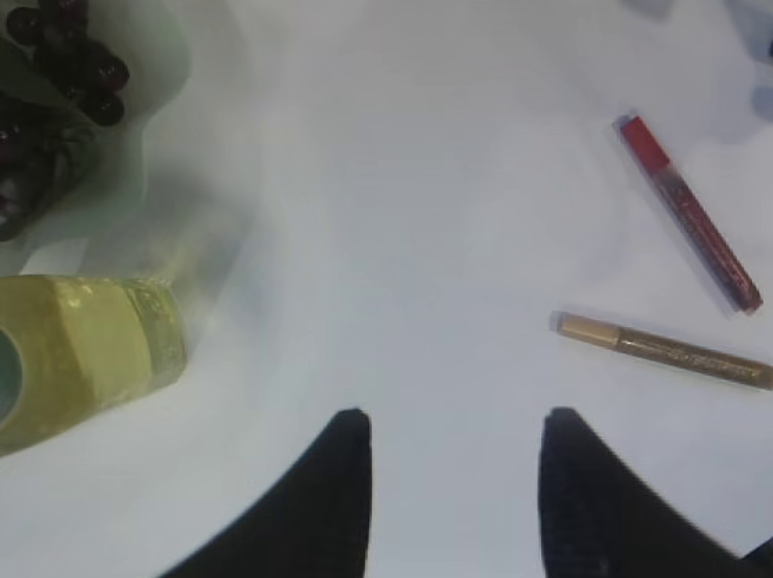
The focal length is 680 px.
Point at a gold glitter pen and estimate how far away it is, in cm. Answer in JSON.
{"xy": [630, 341], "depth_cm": 38.2}
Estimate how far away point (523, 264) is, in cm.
38.8
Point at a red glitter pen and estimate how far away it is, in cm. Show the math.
Position in the image: (714, 250)
Edge pixels: (626, 121), (754, 310)
Size in the image = √((754 − 626)² + (310 − 121)²) = 228 px
Actual size ≈ 12.9 cm
Distance = focal length × actual size / size in the image = 680 × 12.9 / 228 = 38.5 cm
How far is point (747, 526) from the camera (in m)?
0.396
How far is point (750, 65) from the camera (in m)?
0.402
